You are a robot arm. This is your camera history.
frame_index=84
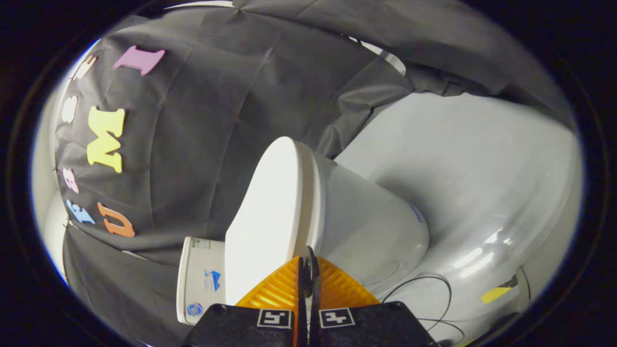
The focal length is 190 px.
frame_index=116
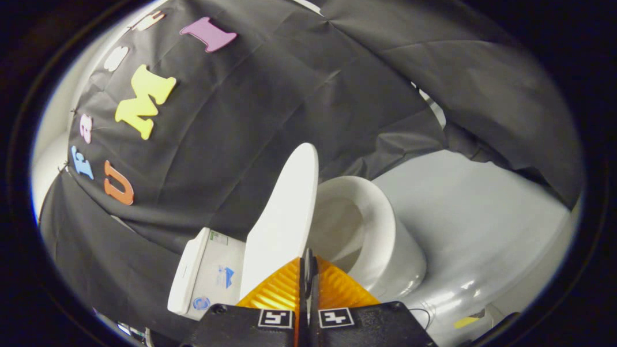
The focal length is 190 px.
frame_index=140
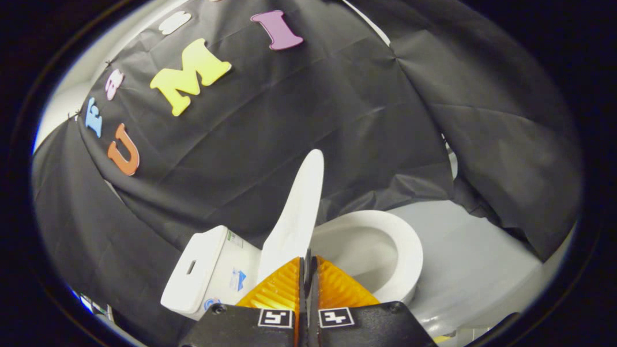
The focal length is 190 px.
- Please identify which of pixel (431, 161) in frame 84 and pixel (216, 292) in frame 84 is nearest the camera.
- pixel (216, 292) in frame 84
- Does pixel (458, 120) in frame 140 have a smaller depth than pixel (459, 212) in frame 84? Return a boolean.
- false
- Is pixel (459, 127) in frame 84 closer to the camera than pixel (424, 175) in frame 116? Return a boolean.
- true
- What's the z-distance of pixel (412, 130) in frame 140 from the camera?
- 83.8 centimeters
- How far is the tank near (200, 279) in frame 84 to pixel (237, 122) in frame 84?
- 78.7 centimeters
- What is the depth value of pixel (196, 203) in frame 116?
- 102.2 centimeters
